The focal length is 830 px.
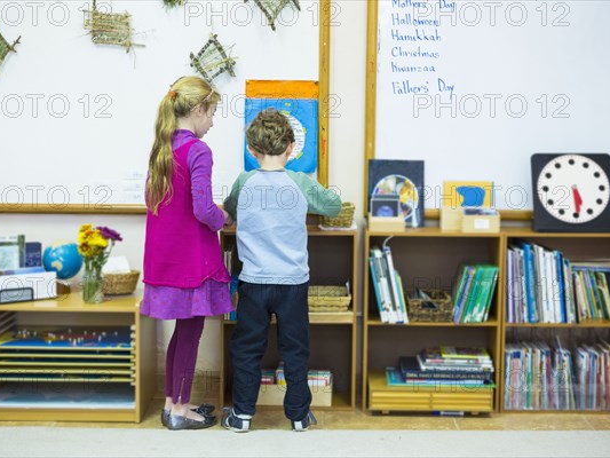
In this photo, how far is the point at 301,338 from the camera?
10.0 ft

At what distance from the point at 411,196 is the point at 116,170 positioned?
121 centimetres

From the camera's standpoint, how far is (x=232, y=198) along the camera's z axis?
3.07 m

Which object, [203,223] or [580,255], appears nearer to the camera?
[203,223]

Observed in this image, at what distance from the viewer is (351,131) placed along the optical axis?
135 inches

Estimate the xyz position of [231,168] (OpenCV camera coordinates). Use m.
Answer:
(-0.30, -0.25, 3.40)

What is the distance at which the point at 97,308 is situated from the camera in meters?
3.08

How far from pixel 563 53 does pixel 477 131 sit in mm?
464

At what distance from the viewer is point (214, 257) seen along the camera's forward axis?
3009mm

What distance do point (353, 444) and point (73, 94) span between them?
5.80 ft

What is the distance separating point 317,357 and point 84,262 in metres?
1.05

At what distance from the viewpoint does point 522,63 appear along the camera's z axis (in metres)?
3.38

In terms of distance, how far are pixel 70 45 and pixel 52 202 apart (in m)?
0.64

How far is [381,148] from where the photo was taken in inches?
134

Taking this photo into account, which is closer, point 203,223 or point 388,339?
point 203,223

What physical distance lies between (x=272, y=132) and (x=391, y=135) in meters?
0.65

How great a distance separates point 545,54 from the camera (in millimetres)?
3383

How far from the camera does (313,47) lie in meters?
3.35

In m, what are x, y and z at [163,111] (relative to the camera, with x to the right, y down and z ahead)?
(-0.50, -0.41, 2.93)

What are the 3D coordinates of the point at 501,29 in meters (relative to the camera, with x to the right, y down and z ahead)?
(0.80, -0.81, 3.38)
